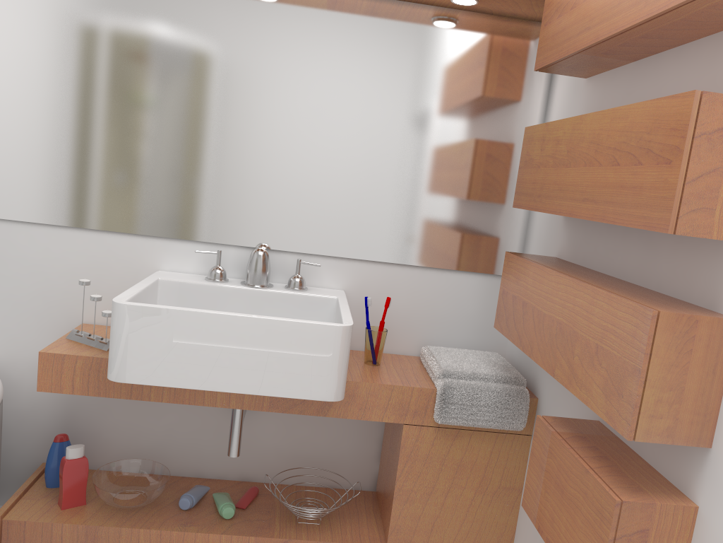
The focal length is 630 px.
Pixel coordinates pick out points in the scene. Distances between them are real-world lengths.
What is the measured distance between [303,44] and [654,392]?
5.10ft

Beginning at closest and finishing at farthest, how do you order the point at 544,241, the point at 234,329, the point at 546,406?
the point at 234,329
the point at 546,406
the point at 544,241

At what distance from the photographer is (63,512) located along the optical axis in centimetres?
199

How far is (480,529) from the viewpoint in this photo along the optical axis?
80.3 inches

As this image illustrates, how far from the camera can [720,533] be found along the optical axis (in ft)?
3.65

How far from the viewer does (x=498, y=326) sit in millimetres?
1942

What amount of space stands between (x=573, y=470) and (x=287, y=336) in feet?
2.59

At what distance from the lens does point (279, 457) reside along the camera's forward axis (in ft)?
7.64

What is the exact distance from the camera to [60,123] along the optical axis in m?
2.08

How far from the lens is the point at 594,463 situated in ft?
4.32

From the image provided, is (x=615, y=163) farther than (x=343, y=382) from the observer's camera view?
No

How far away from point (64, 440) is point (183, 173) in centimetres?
99

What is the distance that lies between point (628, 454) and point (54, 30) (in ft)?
6.84

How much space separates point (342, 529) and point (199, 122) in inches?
56.9

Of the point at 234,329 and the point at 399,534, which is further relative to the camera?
the point at 399,534

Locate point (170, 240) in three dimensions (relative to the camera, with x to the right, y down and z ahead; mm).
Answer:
(-663, -109, 2174)

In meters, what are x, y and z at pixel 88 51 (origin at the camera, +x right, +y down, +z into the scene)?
(-0.89, -0.72, 2.05)

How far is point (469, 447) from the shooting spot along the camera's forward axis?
6.54ft

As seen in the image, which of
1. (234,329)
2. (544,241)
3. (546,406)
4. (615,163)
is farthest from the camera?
(544,241)

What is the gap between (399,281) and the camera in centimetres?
226

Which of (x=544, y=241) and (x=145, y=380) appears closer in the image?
(x=145, y=380)

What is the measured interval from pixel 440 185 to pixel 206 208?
2.68 feet

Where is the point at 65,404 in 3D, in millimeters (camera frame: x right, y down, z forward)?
(-1057, 475, 2235)
